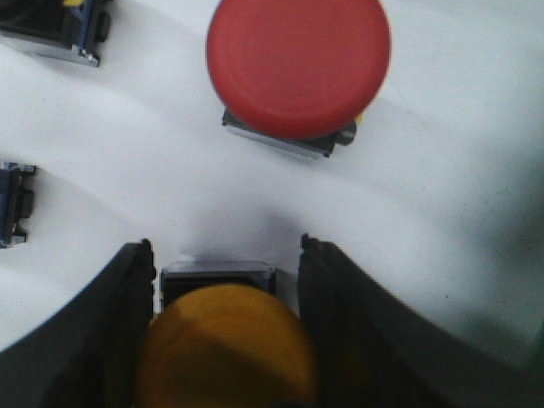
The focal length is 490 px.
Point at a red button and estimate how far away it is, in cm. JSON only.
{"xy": [298, 45], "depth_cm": 10.0}
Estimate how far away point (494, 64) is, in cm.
16.9
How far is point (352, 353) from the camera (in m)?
0.090
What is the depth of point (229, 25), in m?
0.103
